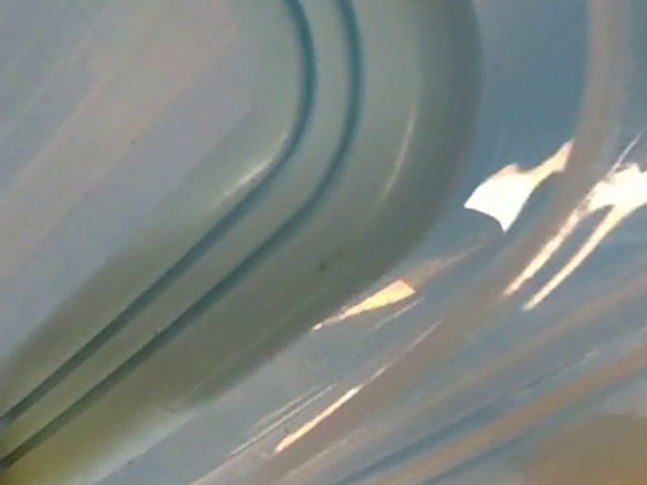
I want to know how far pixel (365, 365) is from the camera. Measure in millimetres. 211 millimetres
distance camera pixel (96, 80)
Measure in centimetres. 23.4 centimetres
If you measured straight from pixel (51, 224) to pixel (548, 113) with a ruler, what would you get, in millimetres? 168 millimetres
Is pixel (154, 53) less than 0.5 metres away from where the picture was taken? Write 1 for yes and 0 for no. 1
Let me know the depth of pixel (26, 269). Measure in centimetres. 26.9 centimetres
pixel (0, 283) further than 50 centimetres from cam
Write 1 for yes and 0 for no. 0
